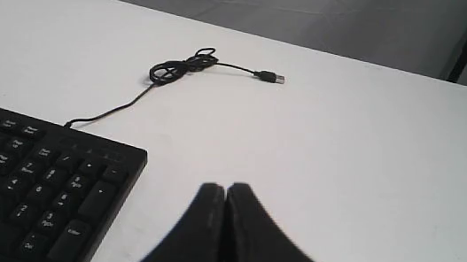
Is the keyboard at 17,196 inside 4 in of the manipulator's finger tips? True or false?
false

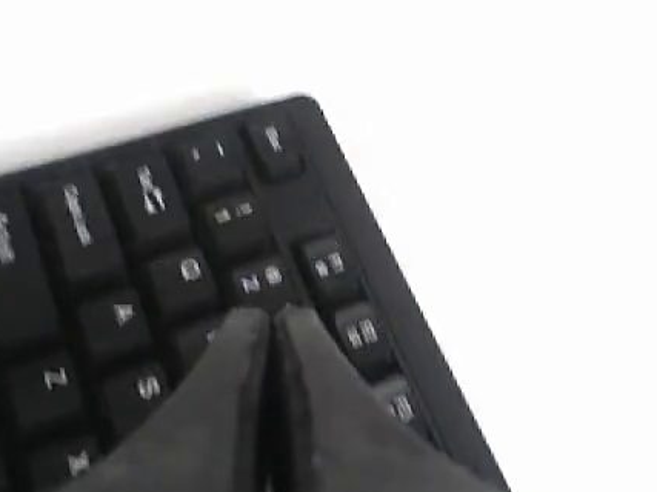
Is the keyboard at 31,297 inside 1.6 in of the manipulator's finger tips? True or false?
false

